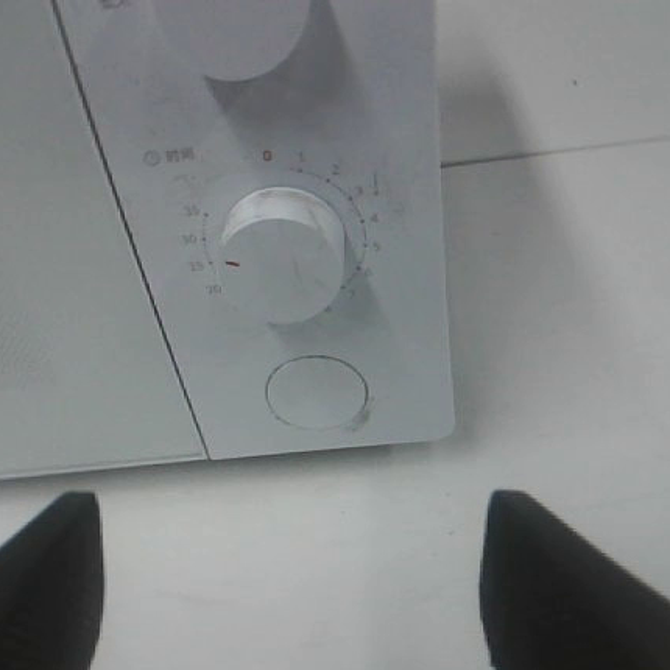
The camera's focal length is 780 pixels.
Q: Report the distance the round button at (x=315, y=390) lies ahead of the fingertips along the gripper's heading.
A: ~5.6 in.
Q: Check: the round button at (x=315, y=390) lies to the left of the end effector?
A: No.
